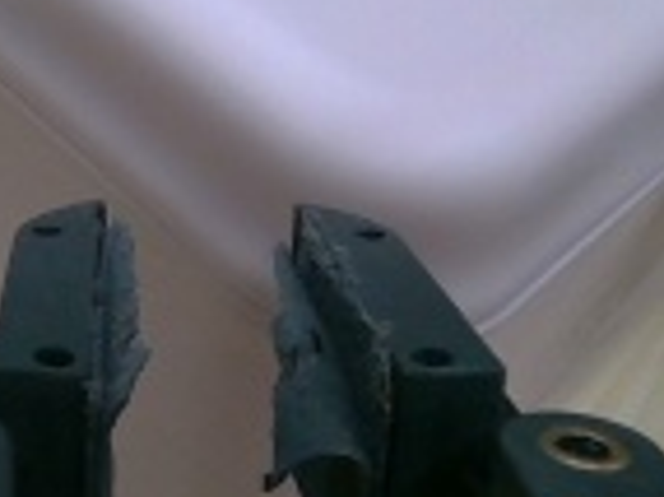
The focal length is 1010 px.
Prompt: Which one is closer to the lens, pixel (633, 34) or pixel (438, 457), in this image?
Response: pixel (438, 457)

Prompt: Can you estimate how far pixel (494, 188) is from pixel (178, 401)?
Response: approx. 6.4 cm

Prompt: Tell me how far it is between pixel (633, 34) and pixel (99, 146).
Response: approx. 7.3 cm

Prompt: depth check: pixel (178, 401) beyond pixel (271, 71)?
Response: yes

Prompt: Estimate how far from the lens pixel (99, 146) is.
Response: approx. 12.9 cm

